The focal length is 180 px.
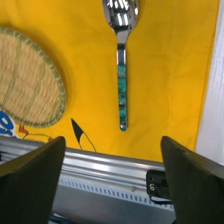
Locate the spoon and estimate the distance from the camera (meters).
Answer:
(122, 70), 0.246 meters

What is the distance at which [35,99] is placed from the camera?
345 millimetres

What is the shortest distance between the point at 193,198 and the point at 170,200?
0.315m

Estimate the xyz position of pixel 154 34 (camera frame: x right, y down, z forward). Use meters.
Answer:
(0.050, -0.092, 0.216)

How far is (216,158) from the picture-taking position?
28.3cm

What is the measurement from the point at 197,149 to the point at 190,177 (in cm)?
21.8

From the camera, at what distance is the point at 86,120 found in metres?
0.330

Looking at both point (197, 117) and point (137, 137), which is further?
point (137, 137)

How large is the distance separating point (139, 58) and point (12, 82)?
247 millimetres

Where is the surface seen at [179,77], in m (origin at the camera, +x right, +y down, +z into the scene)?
(0.087, -0.045, 0.233)

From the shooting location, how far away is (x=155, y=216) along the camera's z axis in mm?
419

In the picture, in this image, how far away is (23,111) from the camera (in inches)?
14.42

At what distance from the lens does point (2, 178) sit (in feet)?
0.224

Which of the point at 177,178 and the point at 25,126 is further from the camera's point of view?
the point at 25,126

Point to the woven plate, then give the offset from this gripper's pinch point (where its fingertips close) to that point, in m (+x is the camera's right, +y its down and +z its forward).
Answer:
(19, 77), offset (-0.167, -0.084, 0.182)

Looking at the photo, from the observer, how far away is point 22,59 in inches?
11.90

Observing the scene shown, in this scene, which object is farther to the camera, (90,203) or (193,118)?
(90,203)

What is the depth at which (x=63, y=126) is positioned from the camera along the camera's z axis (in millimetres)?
362

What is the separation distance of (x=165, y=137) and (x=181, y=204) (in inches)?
2.01
